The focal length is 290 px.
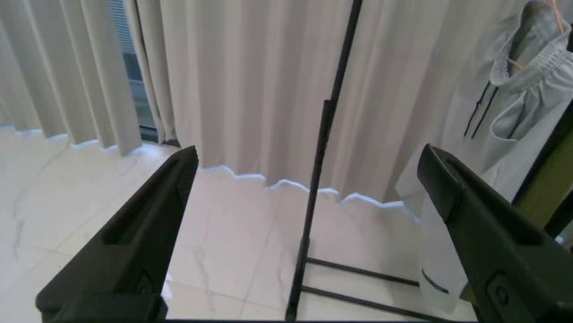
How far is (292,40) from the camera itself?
1.328 metres

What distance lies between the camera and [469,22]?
1.151m

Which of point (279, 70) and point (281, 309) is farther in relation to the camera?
point (279, 70)

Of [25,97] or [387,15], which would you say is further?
[25,97]

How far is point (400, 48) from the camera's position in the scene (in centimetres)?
126.0

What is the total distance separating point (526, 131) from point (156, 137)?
6.089 feet

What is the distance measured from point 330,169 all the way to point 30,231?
4.728 ft

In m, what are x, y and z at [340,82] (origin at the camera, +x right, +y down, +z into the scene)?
(0.140, -0.203, 0.740)

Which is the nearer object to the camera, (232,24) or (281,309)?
(281,309)

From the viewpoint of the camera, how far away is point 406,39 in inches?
48.57

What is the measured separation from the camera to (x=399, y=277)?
1.267 meters

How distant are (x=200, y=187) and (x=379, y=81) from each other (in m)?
1.070

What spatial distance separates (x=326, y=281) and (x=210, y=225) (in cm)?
59.1

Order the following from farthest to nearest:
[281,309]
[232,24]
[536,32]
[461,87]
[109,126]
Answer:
[109,126] → [232,24] → [281,309] → [461,87] → [536,32]

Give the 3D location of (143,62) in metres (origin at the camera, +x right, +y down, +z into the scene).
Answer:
(-0.744, -0.526, 1.525)

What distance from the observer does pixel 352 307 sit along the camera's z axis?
1119 mm

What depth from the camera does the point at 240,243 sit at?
52.47 inches

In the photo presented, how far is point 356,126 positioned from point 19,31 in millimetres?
1852

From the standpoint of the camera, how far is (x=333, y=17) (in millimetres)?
1250

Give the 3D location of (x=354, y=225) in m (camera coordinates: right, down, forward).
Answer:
(0.353, 0.324, 1.506)

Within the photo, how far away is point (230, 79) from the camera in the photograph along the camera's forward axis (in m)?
1.473

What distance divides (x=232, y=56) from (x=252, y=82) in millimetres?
152

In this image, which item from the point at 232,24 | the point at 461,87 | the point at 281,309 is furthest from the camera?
the point at 232,24
